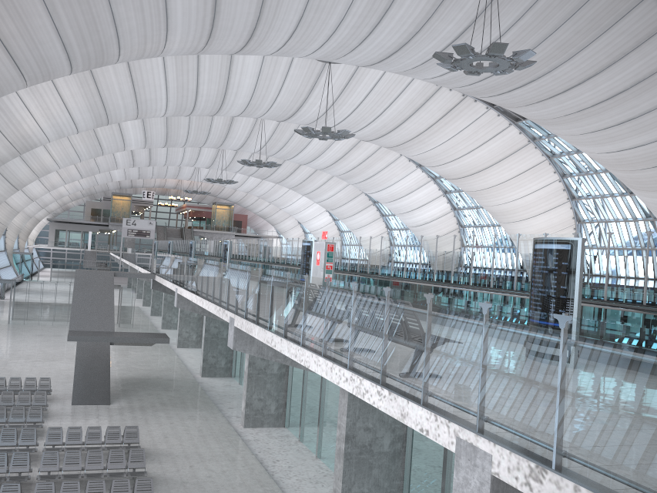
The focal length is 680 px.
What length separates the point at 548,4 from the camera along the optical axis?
1206 inches

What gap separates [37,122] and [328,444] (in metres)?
32.3

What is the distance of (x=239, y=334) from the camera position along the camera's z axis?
1474cm

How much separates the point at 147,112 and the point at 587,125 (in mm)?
29290

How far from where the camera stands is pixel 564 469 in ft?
14.8

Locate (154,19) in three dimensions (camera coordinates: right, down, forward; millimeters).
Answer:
(-7240, -9434, 28442)

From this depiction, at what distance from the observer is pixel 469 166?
5512 centimetres

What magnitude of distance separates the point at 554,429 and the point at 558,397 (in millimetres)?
216

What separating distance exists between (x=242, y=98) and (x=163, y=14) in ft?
65.4

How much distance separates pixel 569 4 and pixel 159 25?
59.4 ft

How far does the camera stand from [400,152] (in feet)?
191

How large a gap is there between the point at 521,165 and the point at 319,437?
37447mm

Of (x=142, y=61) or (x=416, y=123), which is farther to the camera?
(x=416, y=123)

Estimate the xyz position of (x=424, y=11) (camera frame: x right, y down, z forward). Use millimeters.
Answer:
(4302, -10600, 30787)

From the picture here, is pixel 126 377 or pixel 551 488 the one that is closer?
pixel 551 488

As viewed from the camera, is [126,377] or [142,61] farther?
[142,61]

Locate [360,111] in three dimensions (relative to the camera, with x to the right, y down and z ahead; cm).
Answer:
(239, -999, 5050)

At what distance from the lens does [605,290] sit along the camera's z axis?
12.9 meters

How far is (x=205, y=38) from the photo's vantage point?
103ft

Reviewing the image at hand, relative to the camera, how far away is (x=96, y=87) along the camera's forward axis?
43035 mm

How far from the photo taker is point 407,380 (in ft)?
22.2

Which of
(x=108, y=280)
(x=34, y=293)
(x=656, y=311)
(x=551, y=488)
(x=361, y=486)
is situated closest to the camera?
(x=551, y=488)

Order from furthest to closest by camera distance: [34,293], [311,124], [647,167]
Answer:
[311,124]
[34,293]
[647,167]
